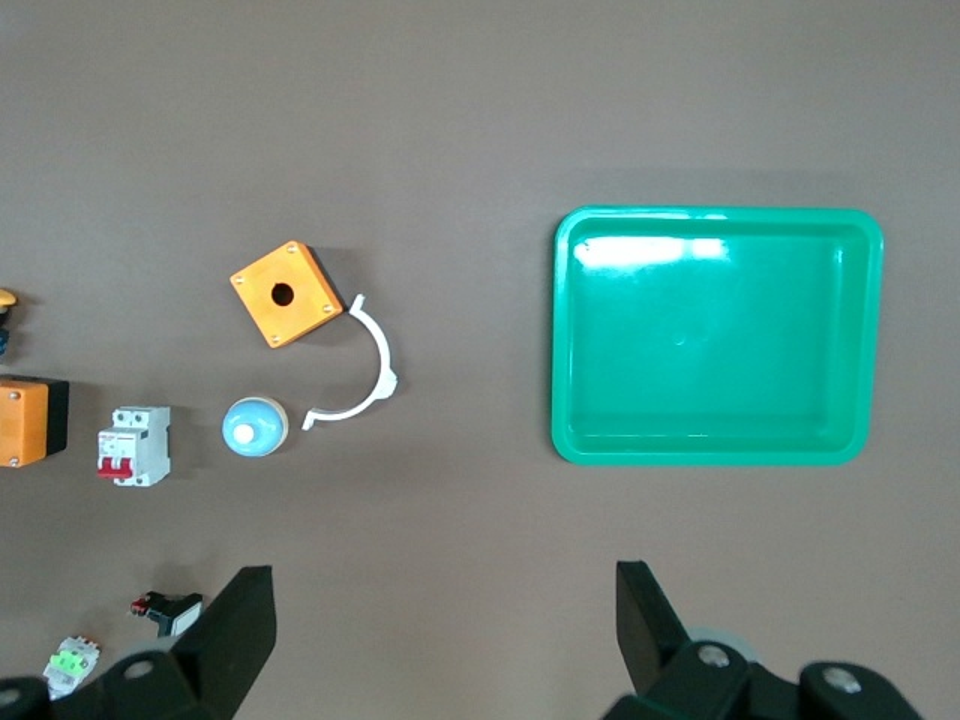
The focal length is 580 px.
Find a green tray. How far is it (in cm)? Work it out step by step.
Pixel: (714, 329)
Edge pixels: (554, 336), (875, 336)
Apparent size = 875 - 554 = 321 px
Actual size ≈ 32.9 cm
Depth = focal length * actual size / apparent size = 580 * 32.9 / 321 = 59.4 cm
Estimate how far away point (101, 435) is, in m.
0.555
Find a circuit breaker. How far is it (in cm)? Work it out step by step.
Pixel: (135, 446)
Edge pixels: (134, 407), (134, 485)
Apparent size = 485 - 407 = 78 px
Actual size ≈ 7.7 cm
Depth = focal length * actual size / apparent size = 580 * 7.7 / 78 = 57.3 cm
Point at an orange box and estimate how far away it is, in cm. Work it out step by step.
Pixel: (288, 296)
Edge pixels: (265, 257), (308, 331)
Apparent size = sqrt((308 - 265)^2 + (331 - 257)^2) = 86 px
Actual size ≈ 7.9 cm
Depth = focal length * actual size / apparent size = 580 * 7.9 / 86 = 53.3 cm
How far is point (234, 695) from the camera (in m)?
0.126
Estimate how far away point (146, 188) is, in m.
0.592
